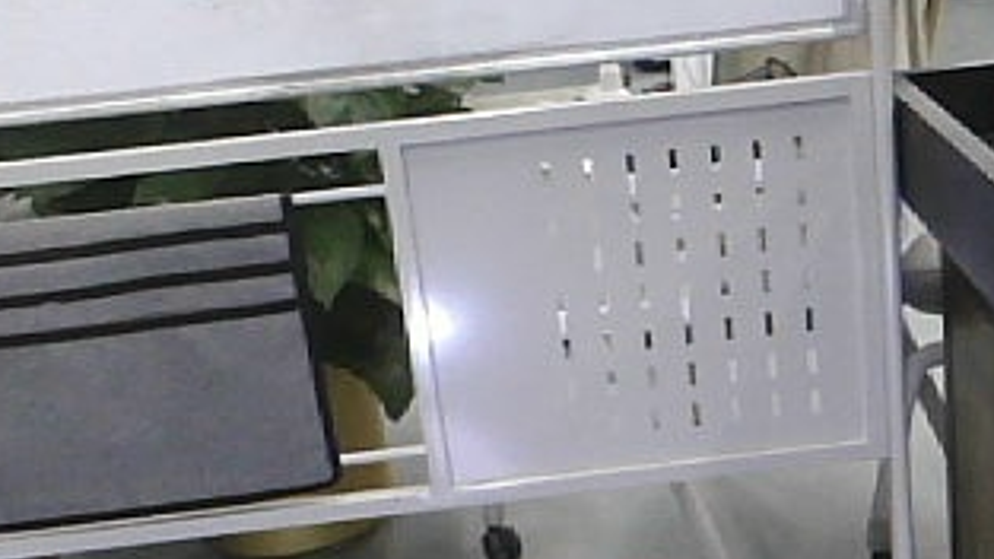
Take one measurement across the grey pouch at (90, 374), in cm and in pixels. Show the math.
Real size ≈ 29.6 cm
Endpoints: (70, 216), (108, 515)
Apparent size = sqrt((108 - 70)^2 + (515 - 216)^2) = 301 px
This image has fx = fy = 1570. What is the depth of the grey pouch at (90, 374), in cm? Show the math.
Depth = focal length * real size / apparent size = 1570 * 29.6 / 301 = 154.4 cm
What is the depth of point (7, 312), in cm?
144.1
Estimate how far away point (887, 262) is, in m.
1.48
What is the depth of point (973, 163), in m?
1.21
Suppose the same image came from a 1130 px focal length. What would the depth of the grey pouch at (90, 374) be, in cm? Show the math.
Depth = focal length * real size / apparent size = 1130 * 29.6 / 301 = 111.1 cm
